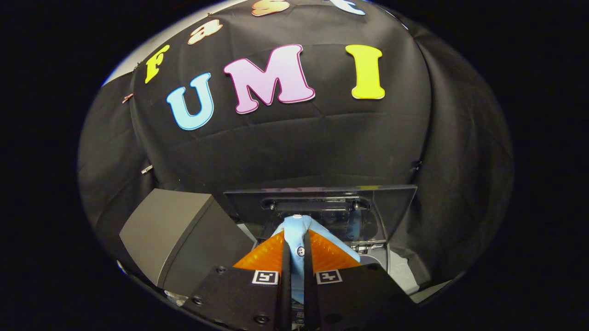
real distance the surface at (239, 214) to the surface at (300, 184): 557mm
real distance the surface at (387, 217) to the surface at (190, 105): 942mm
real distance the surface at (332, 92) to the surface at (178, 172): 1148mm
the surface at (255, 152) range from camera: 741mm
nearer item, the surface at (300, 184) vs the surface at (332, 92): the surface at (332, 92)
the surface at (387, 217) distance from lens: 237mm
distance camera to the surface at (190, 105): 547mm
